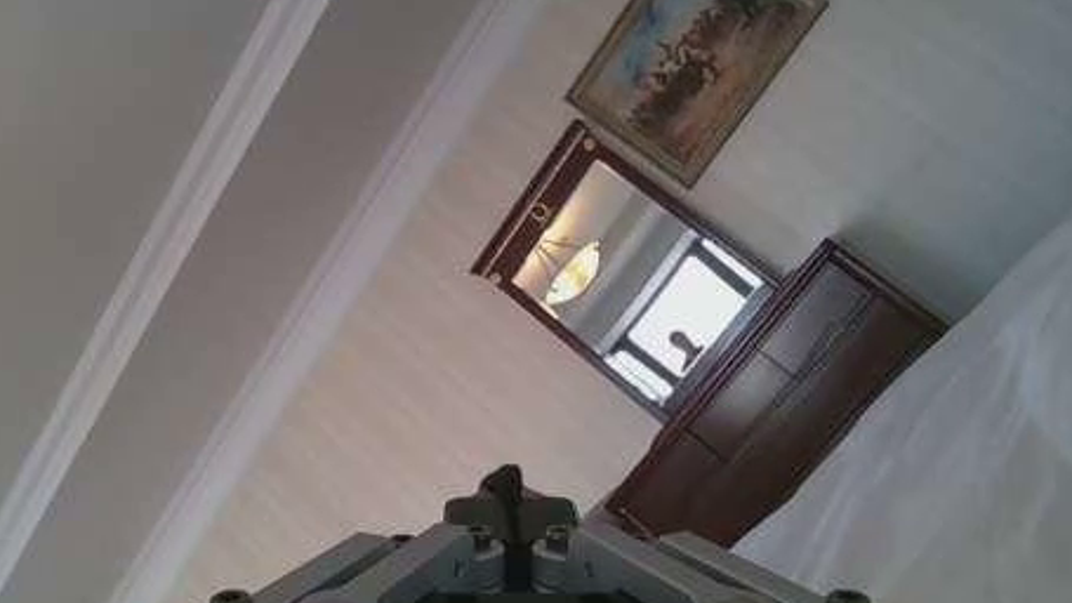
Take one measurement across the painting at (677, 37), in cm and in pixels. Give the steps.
Actual span ≈ 59.4 cm
Edges: (630, 4), (759, 95)
Span in pixels = √((759 − 630)² + (95 − 4)²) = 158 px
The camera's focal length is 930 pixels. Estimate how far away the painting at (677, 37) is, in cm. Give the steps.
Depth = focal length × actual span / span in pixels = 930 × 59.4 / 158 = 349.6 cm
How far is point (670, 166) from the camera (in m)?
3.465
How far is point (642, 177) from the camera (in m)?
3.489
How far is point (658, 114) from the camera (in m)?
3.466
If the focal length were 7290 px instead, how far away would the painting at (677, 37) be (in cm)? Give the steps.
Depth = focal length × actual span / span in pixels = 7290 × 59.4 / 158 = 2740.7 cm
